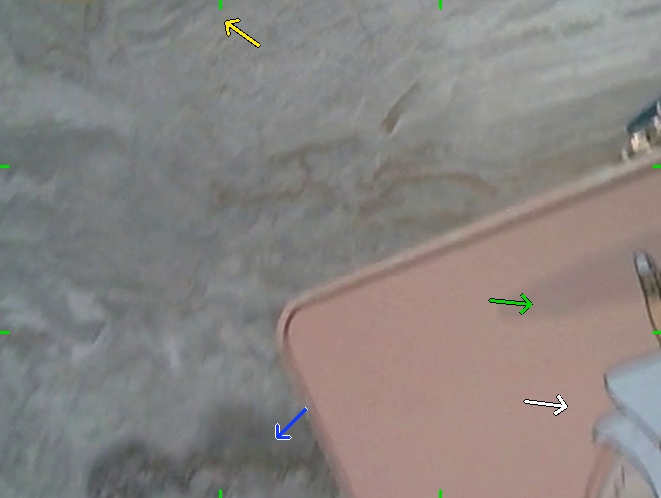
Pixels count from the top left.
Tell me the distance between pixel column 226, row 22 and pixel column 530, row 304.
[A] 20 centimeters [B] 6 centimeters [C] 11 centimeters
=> [A] 20 centimeters
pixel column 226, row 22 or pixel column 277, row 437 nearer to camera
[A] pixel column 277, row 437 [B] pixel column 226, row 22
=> [B] pixel column 226, row 22
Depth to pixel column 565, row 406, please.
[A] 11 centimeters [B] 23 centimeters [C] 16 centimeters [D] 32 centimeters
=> [C] 16 centimeters
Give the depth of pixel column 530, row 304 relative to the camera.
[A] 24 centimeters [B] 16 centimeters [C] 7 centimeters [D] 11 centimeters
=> [B] 16 centimeters
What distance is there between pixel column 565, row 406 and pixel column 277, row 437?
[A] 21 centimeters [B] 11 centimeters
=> [A] 21 centimeters
